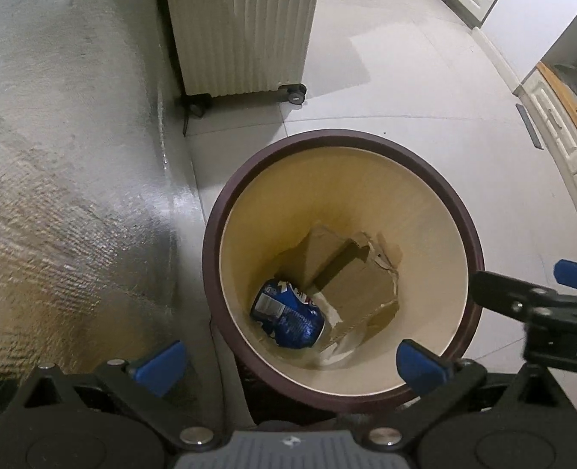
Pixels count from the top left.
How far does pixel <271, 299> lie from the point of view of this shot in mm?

424

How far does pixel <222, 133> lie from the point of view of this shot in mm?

876

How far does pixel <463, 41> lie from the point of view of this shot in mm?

1249

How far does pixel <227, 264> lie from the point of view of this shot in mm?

264

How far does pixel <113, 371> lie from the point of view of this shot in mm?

81

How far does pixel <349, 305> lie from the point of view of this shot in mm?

459

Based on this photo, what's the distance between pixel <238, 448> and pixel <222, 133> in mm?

906

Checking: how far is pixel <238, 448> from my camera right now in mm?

52

